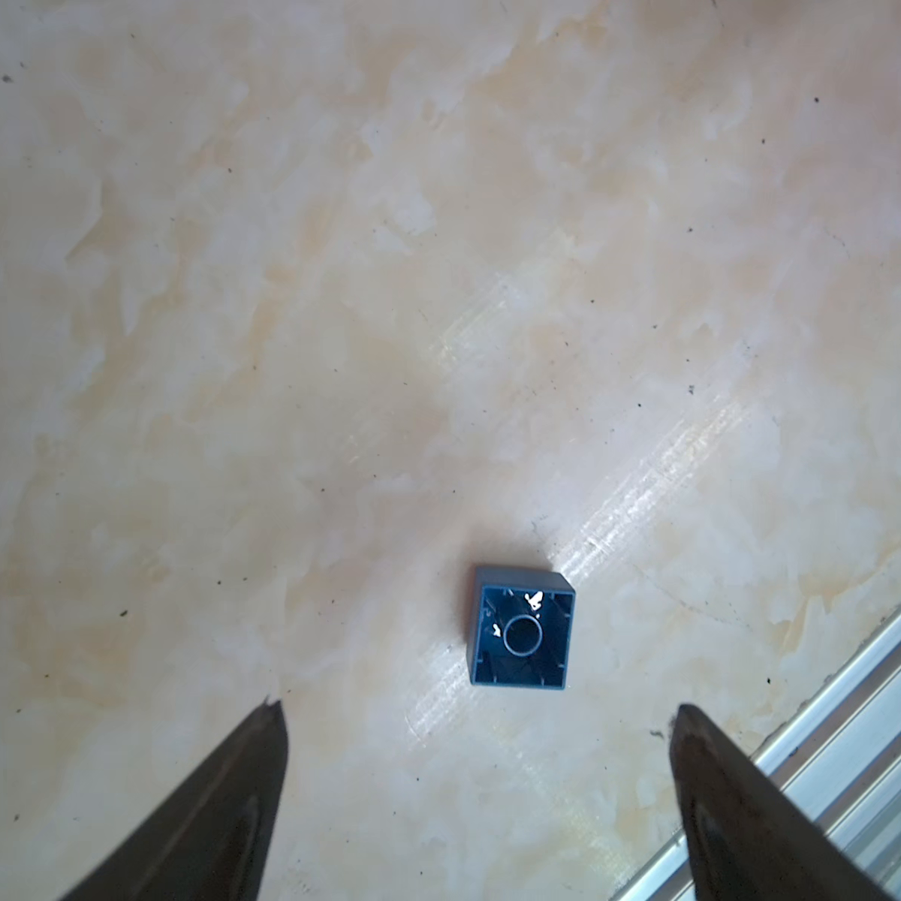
**Question:** Give the along-axis distance from the fingertip plane to the blue brick seen at <520, 639>. Reply in plain English.
**Answer:** Counting only the direction the gripper points, the blue brick seen at <520, 639> is ahead of the jaw tips by 6.1 centimeters.

**Question:** Find the left/right offset of the blue brick seen at <520, 639> relative to the tips of the gripper. Reply in plain English.
**Answer:** The off-center distance of the blue brick seen at <520, 639> from the gripper centerline is 1.5 centimeters to the right.

